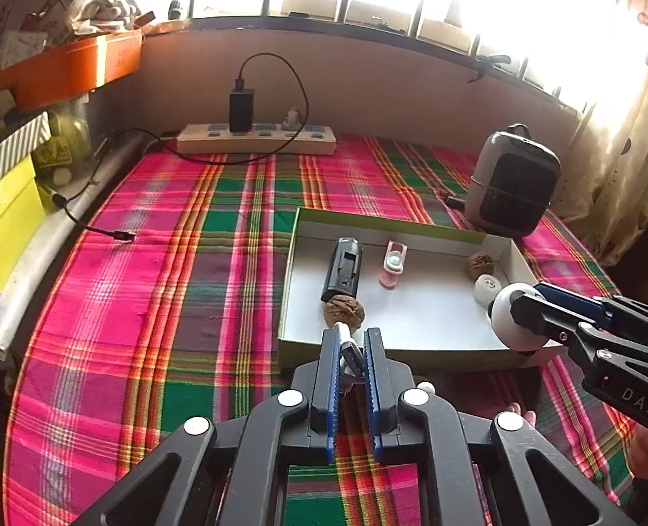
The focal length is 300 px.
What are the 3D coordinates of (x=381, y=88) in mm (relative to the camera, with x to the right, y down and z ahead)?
(103, -331, 502)

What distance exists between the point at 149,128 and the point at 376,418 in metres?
0.614

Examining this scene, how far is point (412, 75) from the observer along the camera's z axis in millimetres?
485

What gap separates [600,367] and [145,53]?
682 millimetres

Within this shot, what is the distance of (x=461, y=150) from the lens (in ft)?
1.967

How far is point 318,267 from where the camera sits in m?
0.276

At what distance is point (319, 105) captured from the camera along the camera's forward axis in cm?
51.6

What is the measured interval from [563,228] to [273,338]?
53.9cm

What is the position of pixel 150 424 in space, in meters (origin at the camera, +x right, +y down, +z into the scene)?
(-0.116, 0.105, 0.154)

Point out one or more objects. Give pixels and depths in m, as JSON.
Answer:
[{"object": "white panda-face toy", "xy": [513, 320], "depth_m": 0.149}, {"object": "charger", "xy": [241, 110], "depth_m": 0.417}, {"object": "black battery holder", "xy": [343, 268], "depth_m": 0.249}]

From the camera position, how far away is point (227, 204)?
33.3 cm

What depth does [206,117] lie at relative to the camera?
0.492 m

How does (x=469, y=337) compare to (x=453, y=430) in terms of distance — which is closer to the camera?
(x=453, y=430)

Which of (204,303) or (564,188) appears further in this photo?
(564,188)

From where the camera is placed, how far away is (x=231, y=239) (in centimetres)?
29.1

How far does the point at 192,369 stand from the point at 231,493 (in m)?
0.163

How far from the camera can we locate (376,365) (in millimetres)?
94

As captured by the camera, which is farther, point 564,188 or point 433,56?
point 564,188
